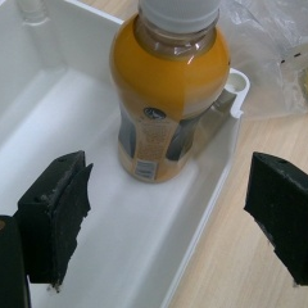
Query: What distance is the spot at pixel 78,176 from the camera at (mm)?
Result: 90
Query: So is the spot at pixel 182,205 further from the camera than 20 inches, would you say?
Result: no
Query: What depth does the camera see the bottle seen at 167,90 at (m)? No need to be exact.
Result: 0.12
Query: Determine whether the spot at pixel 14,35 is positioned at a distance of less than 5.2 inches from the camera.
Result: no
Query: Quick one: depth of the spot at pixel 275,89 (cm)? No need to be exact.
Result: 22
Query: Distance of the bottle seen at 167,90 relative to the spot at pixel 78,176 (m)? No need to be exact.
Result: 0.06
